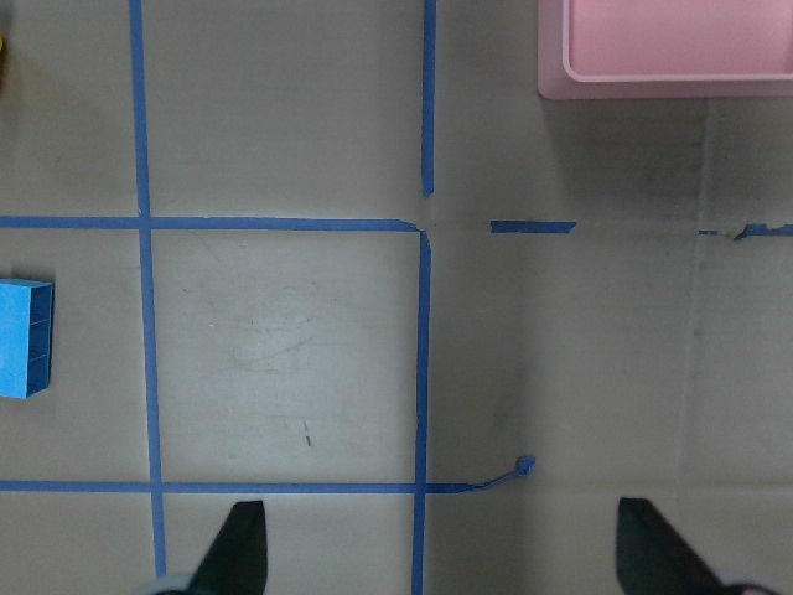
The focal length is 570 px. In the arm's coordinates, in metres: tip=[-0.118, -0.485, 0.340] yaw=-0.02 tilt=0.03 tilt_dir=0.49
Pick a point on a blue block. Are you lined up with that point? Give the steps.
Blue block: at (24, 337)
Where the gripper would land: (406, 326)
Gap right in the image ≈ -0.315 m
Gap up in the image ≈ 0.004 m
Image right, in the arm's axes = (cos(yaw), sin(yaw)) = (cos(-0.02), sin(-0.02)) = (1.000, -0.020)
Image up, in the arm's axes = (-sin(yaw), cos(yaw)) = (0.020, 1.000)
Move = gap right × image right + gap up × image up = -0.315 × (1.000, -0.020) + 0.004 × (0.020, 1.000) = (-0.315, 0.010) m
Goal = tip + move = (-0.118, -0.485) + (-0.315, 0.010) = (-0.433, -0.475) m
Distance to move = √((-0.315)² + 0.010²) = 0.315 m
Lined up (within 0.02 m)? 0.315 ≥ 0.02, so no
